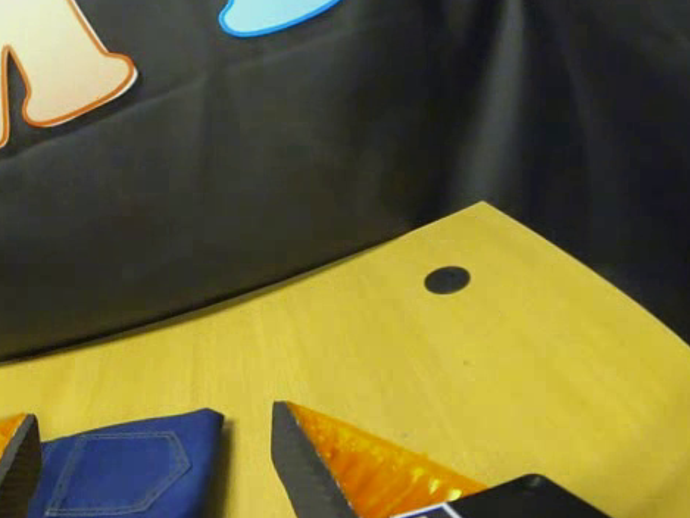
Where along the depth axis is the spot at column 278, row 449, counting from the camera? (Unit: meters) About 0.149 m
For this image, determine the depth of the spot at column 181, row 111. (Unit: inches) About 20.1 in
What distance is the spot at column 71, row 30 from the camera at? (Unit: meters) About 0.425 m
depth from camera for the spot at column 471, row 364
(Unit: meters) About 0.442 m
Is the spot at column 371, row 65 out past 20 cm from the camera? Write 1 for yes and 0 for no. 1
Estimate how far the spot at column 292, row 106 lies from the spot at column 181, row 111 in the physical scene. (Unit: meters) About 0.139 m
